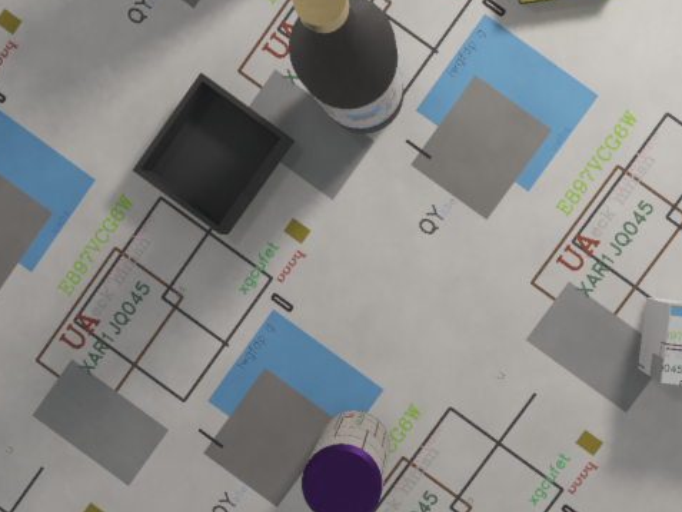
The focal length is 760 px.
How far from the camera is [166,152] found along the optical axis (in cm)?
74.5

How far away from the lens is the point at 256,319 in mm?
745

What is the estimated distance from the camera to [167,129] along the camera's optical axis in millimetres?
715

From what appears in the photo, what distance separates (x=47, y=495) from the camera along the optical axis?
2.540 ft

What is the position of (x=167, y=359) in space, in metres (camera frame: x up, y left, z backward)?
(-0.101, 0.167, -0.756)

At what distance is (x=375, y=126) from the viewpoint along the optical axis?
691 mm

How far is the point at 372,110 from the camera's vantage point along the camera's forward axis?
0.608 m

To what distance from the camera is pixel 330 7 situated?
0.426 meters

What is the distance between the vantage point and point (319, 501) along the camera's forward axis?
2.032ft

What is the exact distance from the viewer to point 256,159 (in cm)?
73.6
